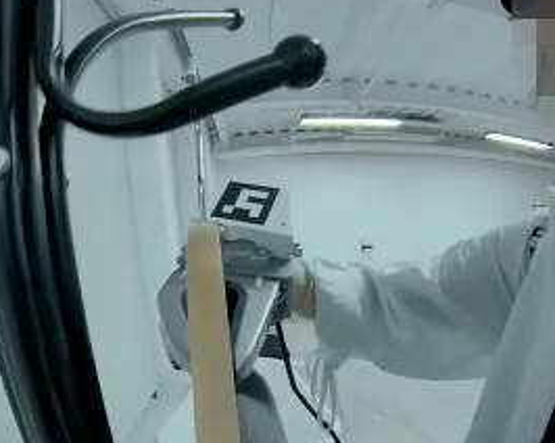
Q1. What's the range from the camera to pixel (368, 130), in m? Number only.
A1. 4.930

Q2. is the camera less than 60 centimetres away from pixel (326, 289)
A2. yes

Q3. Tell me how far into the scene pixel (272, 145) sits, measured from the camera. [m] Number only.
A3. 5.186

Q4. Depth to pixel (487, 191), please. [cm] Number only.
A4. 564.0

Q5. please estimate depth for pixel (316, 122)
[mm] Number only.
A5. 4058

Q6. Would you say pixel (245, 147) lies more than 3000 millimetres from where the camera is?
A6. yes

